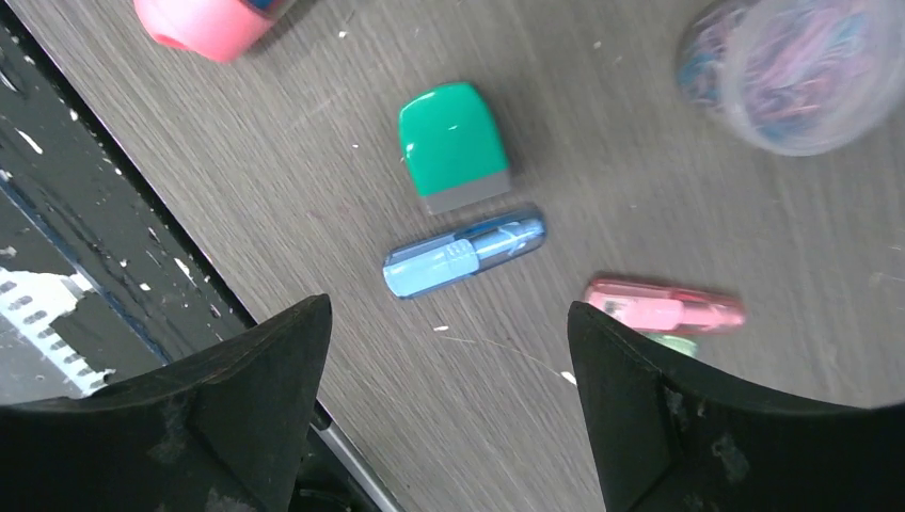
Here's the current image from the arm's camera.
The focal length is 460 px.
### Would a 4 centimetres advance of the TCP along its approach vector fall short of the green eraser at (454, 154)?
Yes

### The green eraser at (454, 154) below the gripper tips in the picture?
No

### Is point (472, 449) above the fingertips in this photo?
No

